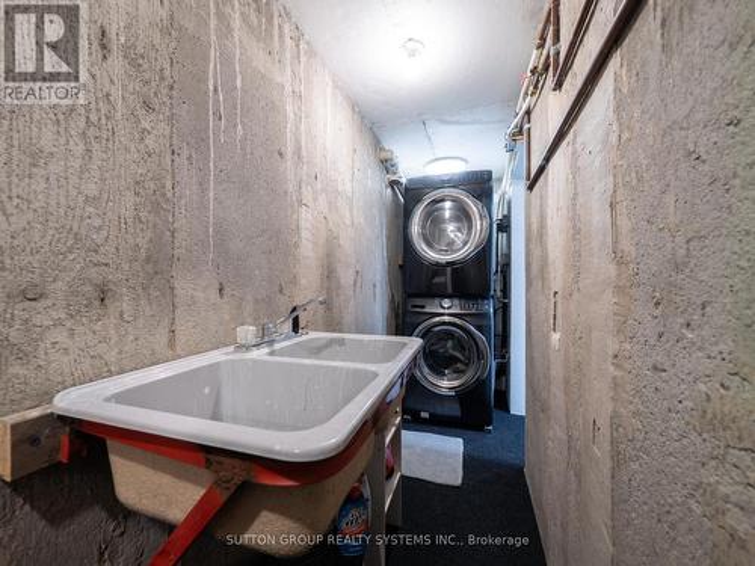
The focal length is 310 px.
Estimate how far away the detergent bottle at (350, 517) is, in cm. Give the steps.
Edges: (359, 478), (353, 558)
Physical span ≈ 28.9 cm
Span in the image = √((359 - 353)² + (558 - 478)²) = 80 px
Distance = focal length · physical span / span in the image = 310 · 28.9 / 80 = 112.0 cm
